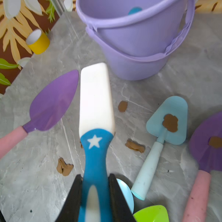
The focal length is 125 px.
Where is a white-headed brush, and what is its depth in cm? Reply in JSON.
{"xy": [96, 99], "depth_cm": 12.7}
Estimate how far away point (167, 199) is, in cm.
22.5
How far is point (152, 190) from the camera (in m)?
0.238
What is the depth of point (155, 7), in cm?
16.2
